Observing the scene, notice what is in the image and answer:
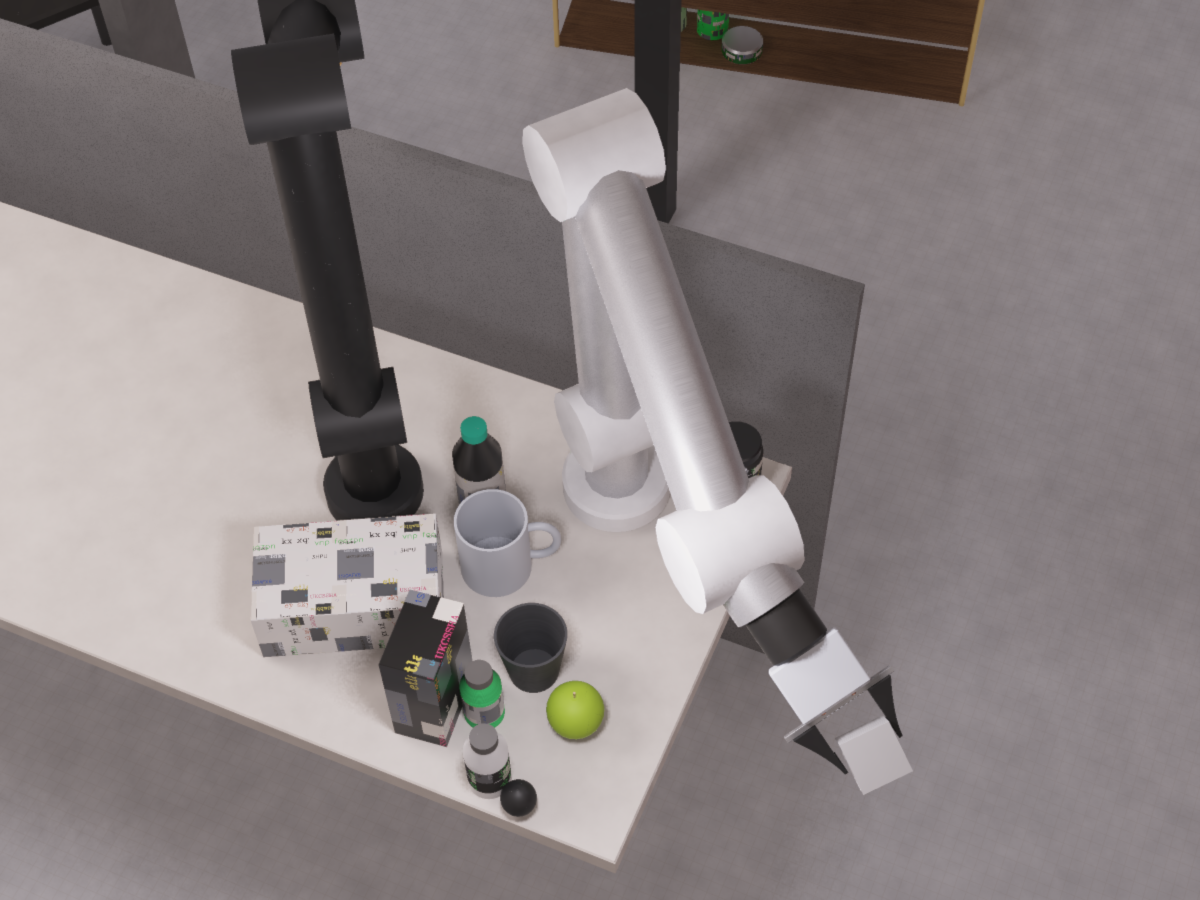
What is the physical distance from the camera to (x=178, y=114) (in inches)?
99.78

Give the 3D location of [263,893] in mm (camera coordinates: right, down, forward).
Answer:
(-514, 677, 2829)

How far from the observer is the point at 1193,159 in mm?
3668

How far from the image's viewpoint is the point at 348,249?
188.3cm

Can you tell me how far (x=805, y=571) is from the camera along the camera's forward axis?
9.184ft

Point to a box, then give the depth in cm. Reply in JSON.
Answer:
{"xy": [339, 581], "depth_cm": 206.7}

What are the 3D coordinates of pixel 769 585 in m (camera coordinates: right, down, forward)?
(0.158, 0.127, 1.732)

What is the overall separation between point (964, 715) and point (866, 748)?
1298 millimetres

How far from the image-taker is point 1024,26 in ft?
12.772

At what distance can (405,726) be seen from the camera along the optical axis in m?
2.030

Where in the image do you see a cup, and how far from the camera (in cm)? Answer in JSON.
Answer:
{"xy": [531, 645], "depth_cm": 210.2}

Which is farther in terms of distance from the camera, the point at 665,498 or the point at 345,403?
the point at 665,498

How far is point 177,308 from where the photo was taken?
94.79 inches

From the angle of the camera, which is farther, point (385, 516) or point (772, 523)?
point (385, 516)

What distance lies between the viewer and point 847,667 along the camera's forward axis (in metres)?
1.745

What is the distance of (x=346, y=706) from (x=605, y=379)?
46.9 cm

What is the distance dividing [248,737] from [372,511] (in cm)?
93.7

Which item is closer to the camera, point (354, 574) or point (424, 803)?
point (354, 574)

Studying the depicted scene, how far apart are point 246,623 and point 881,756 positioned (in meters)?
0.787
